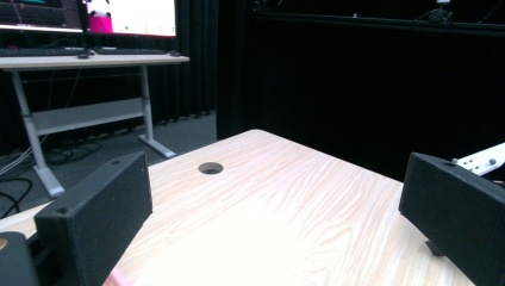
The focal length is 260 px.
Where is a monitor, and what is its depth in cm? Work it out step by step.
Position in the image: (114, 17)
Opposite edges: (83, 18), (174, 18)
Size in the image = 174 - 83 = 91 px
Physical size ≈ 60.2 cm
Depth = focal length × physical size / size in the image = 260 × 60.2 / 91 = 172.0 cm
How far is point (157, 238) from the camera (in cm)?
34.6
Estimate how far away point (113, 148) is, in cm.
207.8
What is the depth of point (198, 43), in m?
2.58
